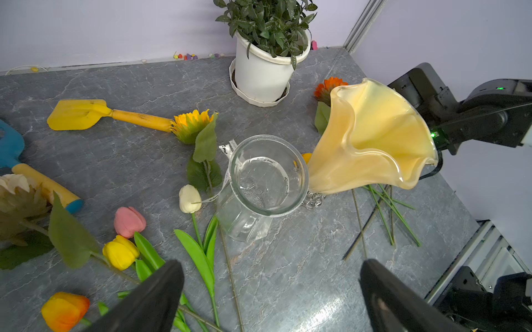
the orange tulip @ (65, 308) distance (gripper tips): 12 inches.
the yellow tulip @ (120, 251) side relative to gripper (left/right): Left.
the white tulip @ (189, 195) lateral offset from the jaws: Left by 5 inches.
the yellow sunflower @ (189, 123) side-to-side offset from the jaws: Left by 6 inches.
the yellow tulip @ (120, 251) forward offset from the fingertips along the gripper's axis: 5 inches.
fingertip plane to the white tulip @ (189, 195): 8 inches.
